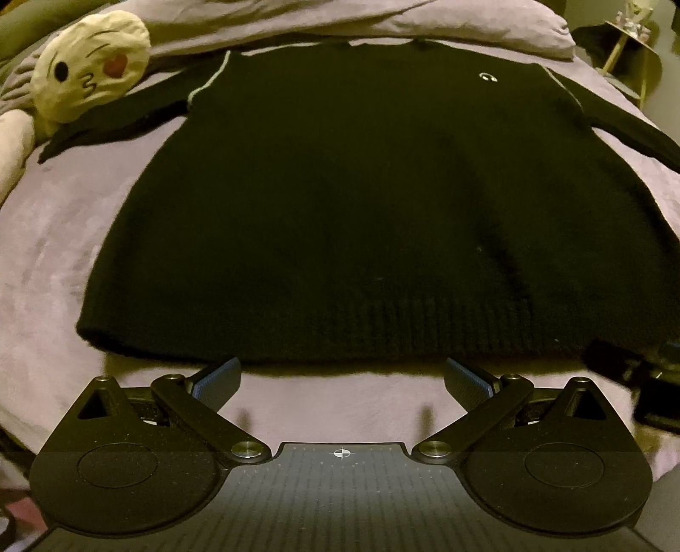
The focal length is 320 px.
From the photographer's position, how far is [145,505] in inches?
1.59

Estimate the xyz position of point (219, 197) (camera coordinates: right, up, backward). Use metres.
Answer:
(-0.096, 0.072, -0.240)

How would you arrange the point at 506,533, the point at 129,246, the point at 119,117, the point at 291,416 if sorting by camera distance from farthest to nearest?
the point at 119,117, the point at 129,246, the point at 291,416, the point at 506,533

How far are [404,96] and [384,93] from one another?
0.024 metres

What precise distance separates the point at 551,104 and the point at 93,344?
607 millimetres

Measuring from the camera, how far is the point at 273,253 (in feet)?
0.691

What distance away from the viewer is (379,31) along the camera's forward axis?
534mm

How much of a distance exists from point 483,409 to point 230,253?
184 mm

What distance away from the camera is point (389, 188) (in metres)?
0.235

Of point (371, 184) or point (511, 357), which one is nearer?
point (511, 357)

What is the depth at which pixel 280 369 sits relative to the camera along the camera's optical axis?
190mm

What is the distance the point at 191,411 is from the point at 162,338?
13.0 cm

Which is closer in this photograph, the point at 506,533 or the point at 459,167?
the point at 506,533

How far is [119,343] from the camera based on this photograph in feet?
0.590

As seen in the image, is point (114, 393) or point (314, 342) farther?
point (314, 342)

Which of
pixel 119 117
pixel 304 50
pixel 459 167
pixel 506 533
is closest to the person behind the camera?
pixel 506 533

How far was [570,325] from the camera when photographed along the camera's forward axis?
6.76 inches

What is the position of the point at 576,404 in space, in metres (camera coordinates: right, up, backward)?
(0.074, -0.037, -0.076)

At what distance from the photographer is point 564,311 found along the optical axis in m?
0.176

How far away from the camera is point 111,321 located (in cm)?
17.3

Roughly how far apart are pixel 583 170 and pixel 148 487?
0.403 m

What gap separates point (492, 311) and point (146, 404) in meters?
0.184

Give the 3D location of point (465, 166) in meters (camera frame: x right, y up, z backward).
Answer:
(0.107, 0.103, -0.248)
